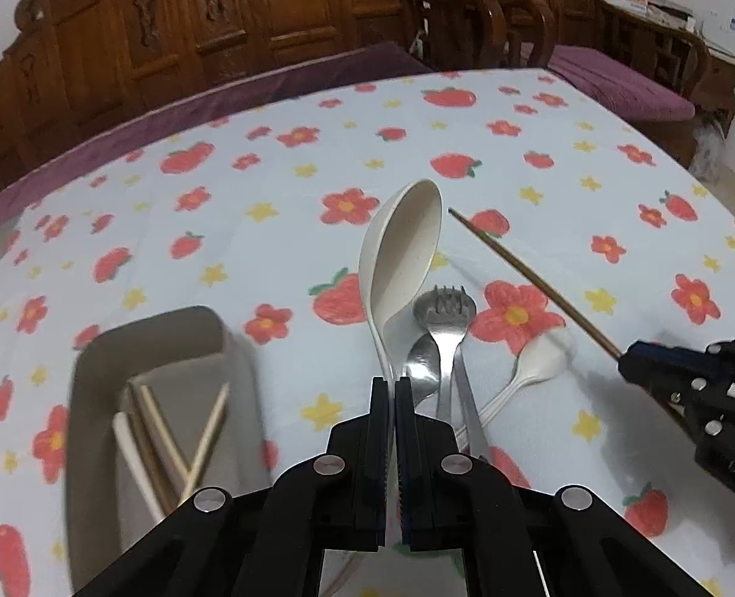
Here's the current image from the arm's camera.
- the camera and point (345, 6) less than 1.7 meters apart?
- yes
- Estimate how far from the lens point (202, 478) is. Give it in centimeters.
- 20.5 centimeters
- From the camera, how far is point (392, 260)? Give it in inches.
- 6.3 inches
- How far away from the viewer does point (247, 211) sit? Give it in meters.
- 0.364 meters
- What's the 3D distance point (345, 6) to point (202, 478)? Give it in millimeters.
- 1237 millimeters
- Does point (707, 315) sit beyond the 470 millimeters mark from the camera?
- no
